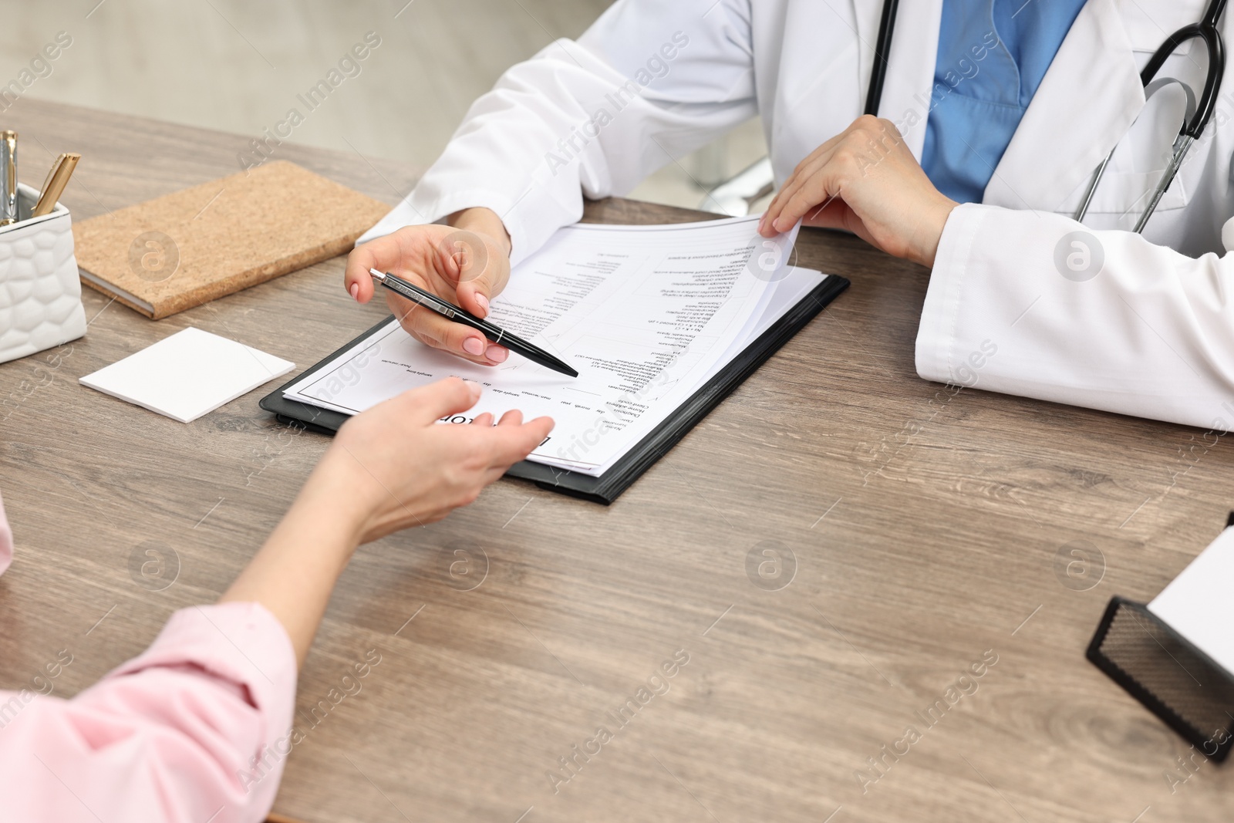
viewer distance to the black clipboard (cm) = 73
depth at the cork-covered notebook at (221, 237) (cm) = 95
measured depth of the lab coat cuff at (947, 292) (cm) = 81
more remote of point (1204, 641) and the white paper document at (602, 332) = white paper document at (602, 332)
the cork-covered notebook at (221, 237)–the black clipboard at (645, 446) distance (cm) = 39
